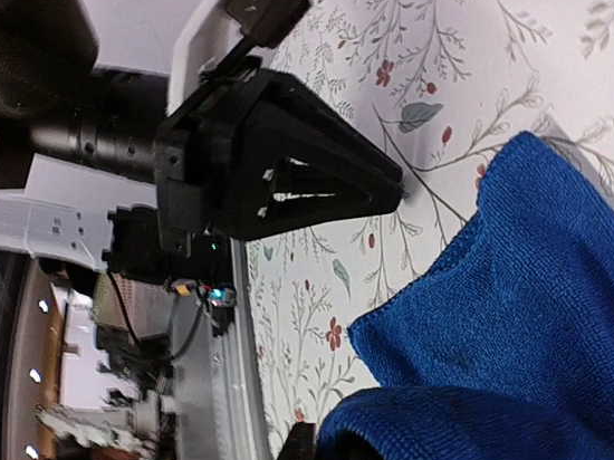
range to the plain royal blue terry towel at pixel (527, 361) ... 11.0 centimeters
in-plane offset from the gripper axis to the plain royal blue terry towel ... 6.5 centimeters to the right, 0.4 centimeters up
